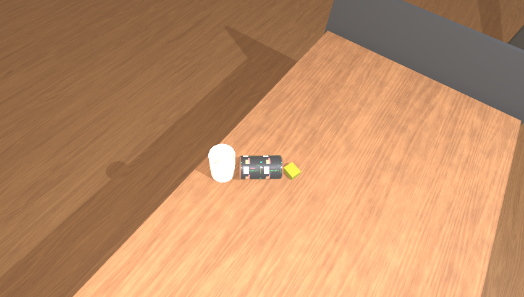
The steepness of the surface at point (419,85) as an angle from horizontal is 0 deg.
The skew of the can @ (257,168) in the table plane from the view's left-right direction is 3 deg.
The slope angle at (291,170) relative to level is 1 deg.
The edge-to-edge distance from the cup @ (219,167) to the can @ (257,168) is 1.1 centimetres.
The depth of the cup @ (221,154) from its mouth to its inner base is 8.6 centimetres.
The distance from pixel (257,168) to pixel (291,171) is 11.0 centimetres.
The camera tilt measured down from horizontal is 56 deg.
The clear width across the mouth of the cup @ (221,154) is 6.6 centimetres.
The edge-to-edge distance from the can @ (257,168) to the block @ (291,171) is 0.7 centimetres.
